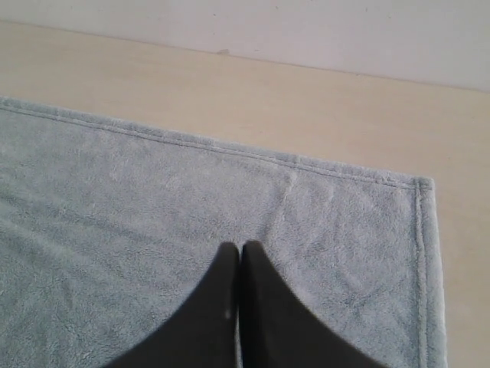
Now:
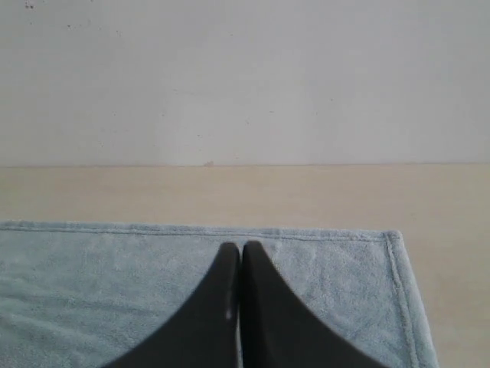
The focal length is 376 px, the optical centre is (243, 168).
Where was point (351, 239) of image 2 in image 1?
[376, 182]
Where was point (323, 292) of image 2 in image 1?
[336, 243]
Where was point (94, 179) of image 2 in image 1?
[89, 52]
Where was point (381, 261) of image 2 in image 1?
[405, 215]
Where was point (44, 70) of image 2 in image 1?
out of view
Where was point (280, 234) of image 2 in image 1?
[297, 164]
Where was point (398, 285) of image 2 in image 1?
[420, 248]
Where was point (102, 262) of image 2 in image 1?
[97, 167]
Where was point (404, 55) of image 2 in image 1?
out of view
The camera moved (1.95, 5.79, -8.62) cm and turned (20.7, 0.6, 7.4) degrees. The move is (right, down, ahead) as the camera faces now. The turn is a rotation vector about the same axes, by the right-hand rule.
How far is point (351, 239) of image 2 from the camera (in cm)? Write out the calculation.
Same point in image 1: (376, 182)
Lens distortion: small
With the camera's turn undone = (376, 182) rotated by (-20.7, -0.6, -7.4) degrees = (391, 306)
Parallax in y = 306 - 239 = 67 px
Pixels from centre = 306 - 168 = 138 px
Depth = (focal length · move down - pixels from centre · move ahead) / parallax = (376 · 5.79 - 138 · (-8.62)) / 67 = (2177.04 - (-1189.56)) / 67 = 3366.6 / 67 = 50.2 cm
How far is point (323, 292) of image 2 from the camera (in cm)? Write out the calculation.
Same point in image 1: (336, 243)
Lens distortion: small
With the camera's turn undone = (336, 243) rotated by (-20.7, -0.6, -7.4) degrees = (365, 386)
Parallax in y = 386 - 292 = 94 px
Pixels from centre = 386 - 168 = 218 px
Depth = (focal length · move down - pixels from centre · move ahead) / parallax = (376 · 5.79 - 218 · (-8.62)) / 94 = (2177.04 - (-1879.16)) / 94 = 4056.2 / 94 = 43.2 cm
